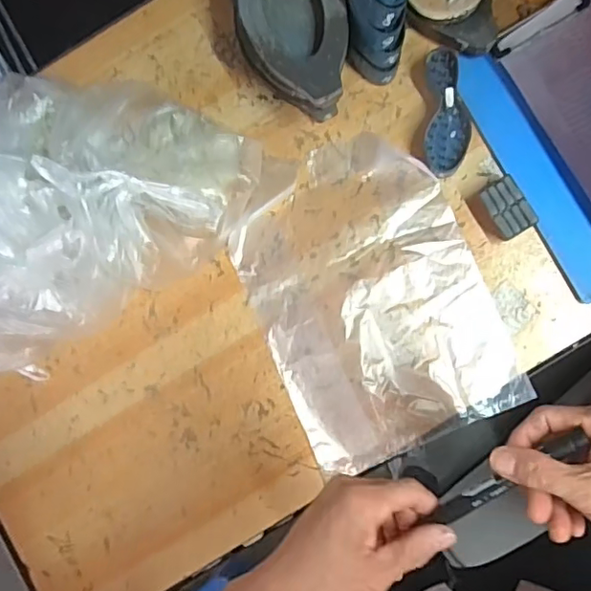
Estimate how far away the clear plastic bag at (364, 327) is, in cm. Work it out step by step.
Edge pixels: (312, 153), (433, 431)
Real size ≈ 34.6 cm
Apparent size = √((433 - 312)² + (431 - 153)²) = 303 px
Focal length ≈ 550 px
Depth = focal length · real size / apparent size = 550 · 34.6 / 303 = 62.8 cm
